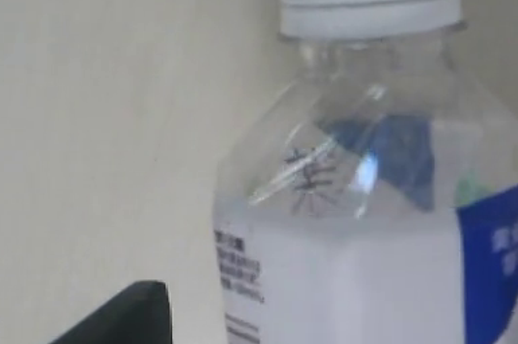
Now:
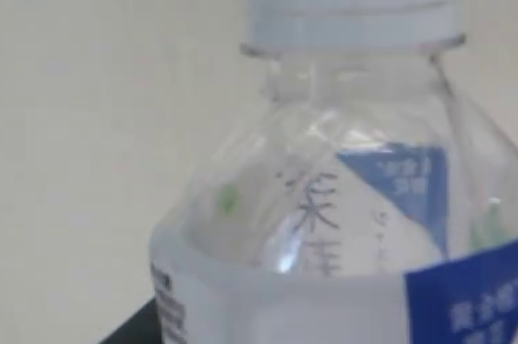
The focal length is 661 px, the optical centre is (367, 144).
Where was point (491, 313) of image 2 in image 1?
moved
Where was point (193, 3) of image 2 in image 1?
[208, 24]
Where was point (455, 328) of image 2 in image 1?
moved
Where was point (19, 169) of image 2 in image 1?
out of view
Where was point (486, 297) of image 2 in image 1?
moved
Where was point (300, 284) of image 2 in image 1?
moved
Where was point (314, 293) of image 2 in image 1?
moved
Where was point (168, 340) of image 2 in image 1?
on the gripper
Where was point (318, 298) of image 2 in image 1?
moved
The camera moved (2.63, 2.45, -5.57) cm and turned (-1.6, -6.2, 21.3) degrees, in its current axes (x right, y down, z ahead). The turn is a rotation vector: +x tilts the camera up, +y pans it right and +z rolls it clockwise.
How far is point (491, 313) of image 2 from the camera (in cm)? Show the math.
Same point in image 1: it moved, so can't triangulate
Depth by eye ≈ 8.0 cm
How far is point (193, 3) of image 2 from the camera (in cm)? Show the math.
Same point in image 1: (208, 24)
Lens distortion: small
With the camera's turn undone = (208, 24) rotated by (1.6, 6.2, -21.3) degrees = (245, 60)
Parallax in y = 60 − 3 = 57 px
Pixels from centre = 60 − 144 = -84 px
Depth = (focal length × move down − pixels from centre × move ahead) / parallax = (661 × 2.45 − (-84) × (-5.57)) / 57 = (1619.45 − 467.88) / 57 = 1151.57 / 57 = 20.2 cm
